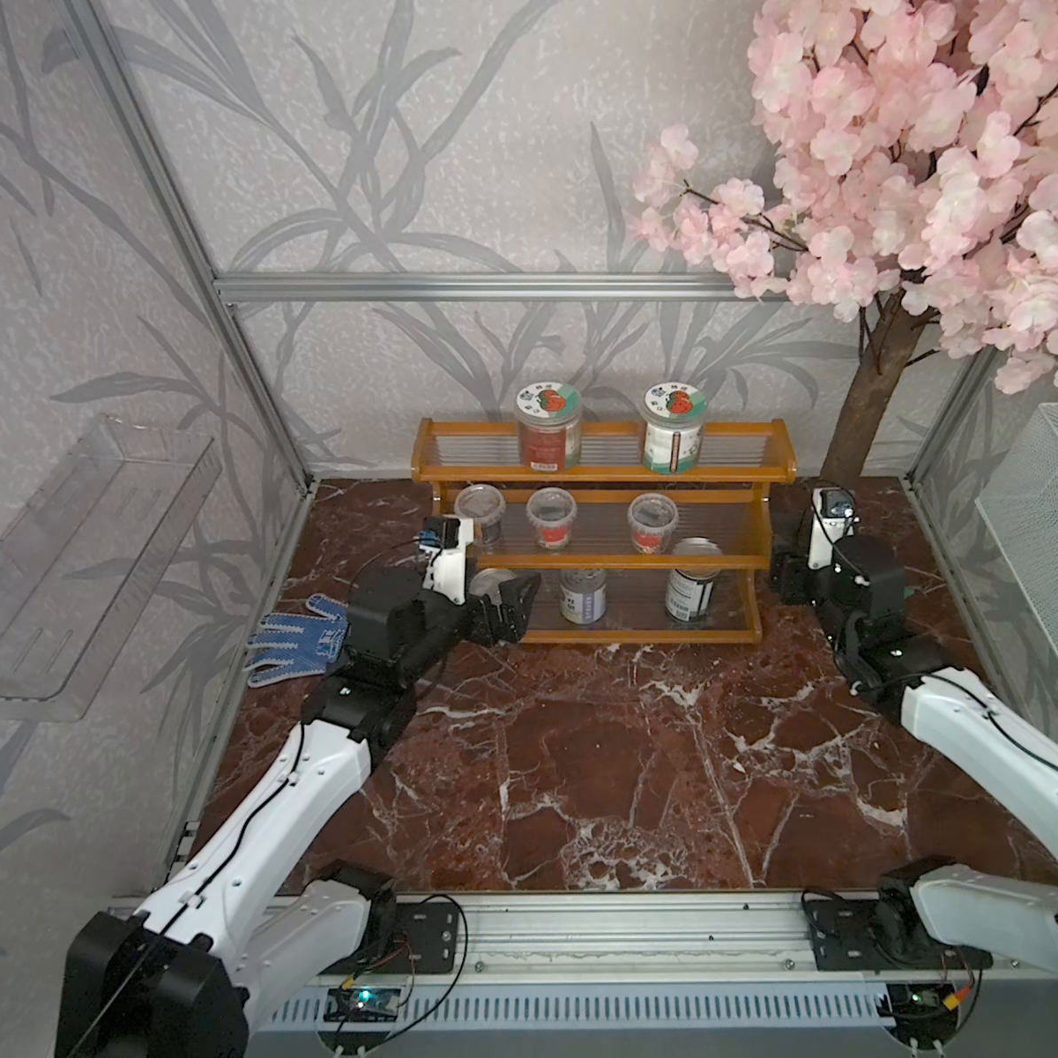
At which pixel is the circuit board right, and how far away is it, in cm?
(921, 1009), 74.1 cm
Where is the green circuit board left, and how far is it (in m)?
(349, 1004), 0.711 m
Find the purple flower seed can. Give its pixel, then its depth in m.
(584, 595), 0.957 m
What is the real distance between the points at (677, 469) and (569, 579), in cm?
24.9
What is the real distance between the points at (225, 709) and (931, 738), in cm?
95.0
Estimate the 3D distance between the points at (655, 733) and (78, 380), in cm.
83.4
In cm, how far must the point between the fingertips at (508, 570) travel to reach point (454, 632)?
12.6
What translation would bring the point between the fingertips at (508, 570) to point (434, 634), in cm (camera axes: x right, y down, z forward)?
-6.2, 5.7, -12.0
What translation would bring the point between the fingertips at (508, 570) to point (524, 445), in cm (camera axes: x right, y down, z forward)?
1.6, -15.5, 3.2
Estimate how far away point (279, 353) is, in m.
1.07
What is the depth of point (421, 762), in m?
0.89
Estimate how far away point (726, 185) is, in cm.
60.1
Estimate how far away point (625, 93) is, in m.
0.79
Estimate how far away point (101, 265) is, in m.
0.77
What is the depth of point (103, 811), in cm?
77.2
